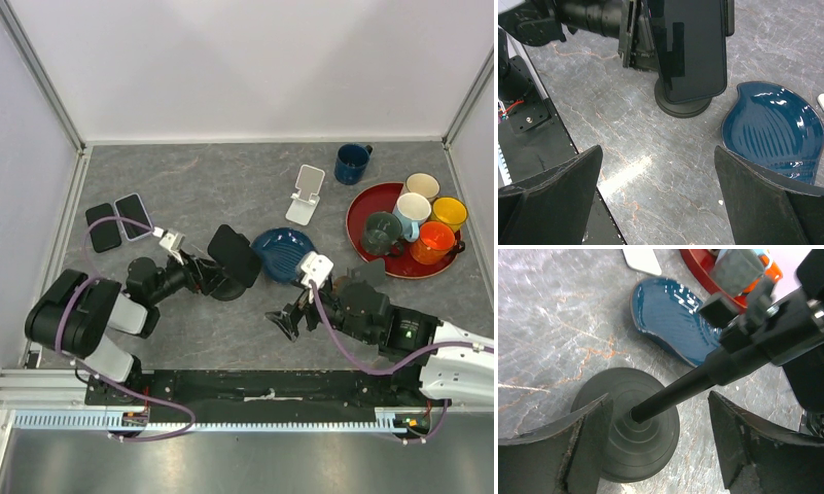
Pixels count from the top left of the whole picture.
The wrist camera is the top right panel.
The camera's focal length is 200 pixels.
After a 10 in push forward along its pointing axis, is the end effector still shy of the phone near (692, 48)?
No.

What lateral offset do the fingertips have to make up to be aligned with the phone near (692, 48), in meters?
The left-right offset of the phone near (692, 48) with respect to the end effector is 0.036 m right.

